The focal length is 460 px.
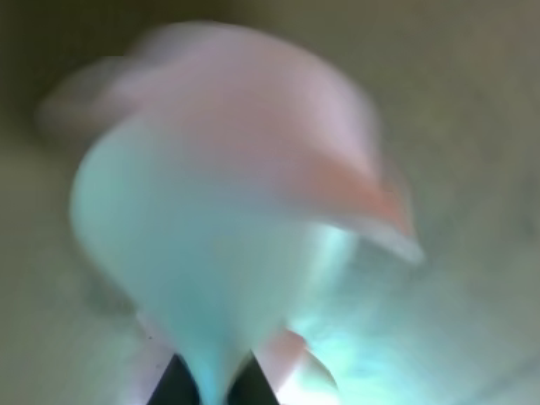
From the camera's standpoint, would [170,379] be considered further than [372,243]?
No

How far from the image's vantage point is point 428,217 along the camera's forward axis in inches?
6.95

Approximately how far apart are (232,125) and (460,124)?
8.8 centimetres

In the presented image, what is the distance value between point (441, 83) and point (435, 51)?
0.036ft

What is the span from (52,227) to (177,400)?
0.106m

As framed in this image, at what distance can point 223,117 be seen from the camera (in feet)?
0.432

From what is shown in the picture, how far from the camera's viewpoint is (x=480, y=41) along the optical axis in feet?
0.551

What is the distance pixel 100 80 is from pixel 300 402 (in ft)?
0.466

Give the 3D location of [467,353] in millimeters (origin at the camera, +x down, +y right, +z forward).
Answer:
(60, 78, 190)

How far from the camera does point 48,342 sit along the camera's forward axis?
0.160 m

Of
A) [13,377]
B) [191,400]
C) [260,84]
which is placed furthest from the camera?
[13,377]

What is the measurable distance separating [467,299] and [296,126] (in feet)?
0.337

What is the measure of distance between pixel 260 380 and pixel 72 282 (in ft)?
0.345

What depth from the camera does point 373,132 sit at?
0.167 meters

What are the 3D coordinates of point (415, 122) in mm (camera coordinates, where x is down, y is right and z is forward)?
(-28, 51, 169)

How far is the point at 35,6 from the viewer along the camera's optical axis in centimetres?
14.0

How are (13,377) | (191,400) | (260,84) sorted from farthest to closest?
(13,377), (260,84), (191,400)

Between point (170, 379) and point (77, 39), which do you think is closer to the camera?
point (170, 379)

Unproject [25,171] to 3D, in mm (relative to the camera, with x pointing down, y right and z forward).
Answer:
(-11, -85, 148)

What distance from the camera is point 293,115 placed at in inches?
5.45

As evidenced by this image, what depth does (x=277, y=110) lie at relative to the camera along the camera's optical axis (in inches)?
5.37

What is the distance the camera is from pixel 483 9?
166mm

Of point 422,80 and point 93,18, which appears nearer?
point 93,18
